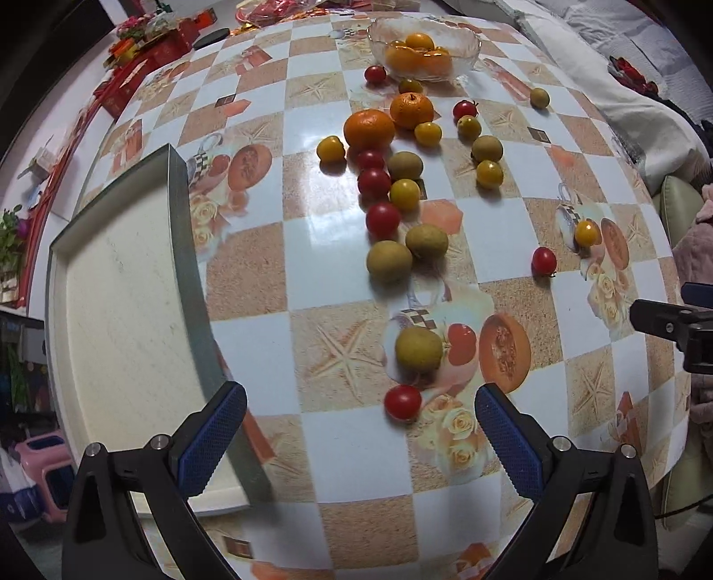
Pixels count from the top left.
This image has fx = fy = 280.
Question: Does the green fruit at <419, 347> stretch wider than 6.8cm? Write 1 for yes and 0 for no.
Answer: 0

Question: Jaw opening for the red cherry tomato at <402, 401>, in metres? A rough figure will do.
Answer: ~0.02m

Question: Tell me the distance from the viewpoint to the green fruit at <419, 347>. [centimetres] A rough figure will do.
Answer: ~15cm

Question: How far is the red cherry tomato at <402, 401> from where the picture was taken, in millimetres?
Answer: ~146mm

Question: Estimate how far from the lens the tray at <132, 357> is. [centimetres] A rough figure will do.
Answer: ~16cm

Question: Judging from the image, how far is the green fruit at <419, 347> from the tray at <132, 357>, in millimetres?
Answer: ~219mm

